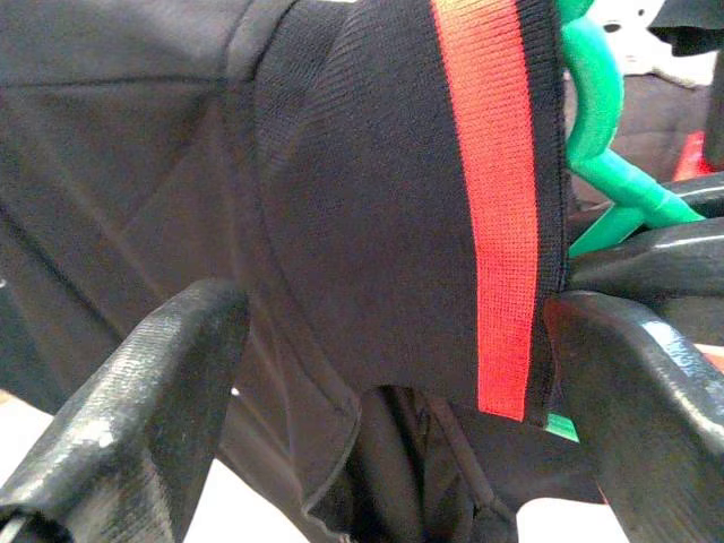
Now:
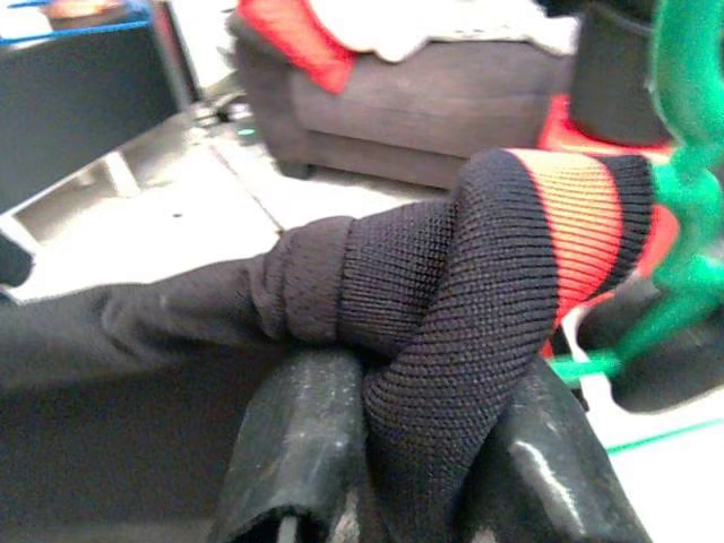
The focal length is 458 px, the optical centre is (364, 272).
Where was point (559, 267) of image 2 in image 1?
moved
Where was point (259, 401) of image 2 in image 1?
on the gripper
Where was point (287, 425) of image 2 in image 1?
on the gripper
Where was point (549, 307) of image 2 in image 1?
on the gripper
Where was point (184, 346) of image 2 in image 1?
on the gripper
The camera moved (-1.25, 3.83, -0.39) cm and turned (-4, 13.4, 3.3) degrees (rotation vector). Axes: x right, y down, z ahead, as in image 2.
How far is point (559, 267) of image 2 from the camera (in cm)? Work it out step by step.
In image 1: it moved, so can't triangulate
Depth by eye ≈ 6.2 cm
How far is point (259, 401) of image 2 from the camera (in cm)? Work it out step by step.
In image 1: it moves with the camera, so can't triangulate
Depth by eye ≈ 6.6 cm
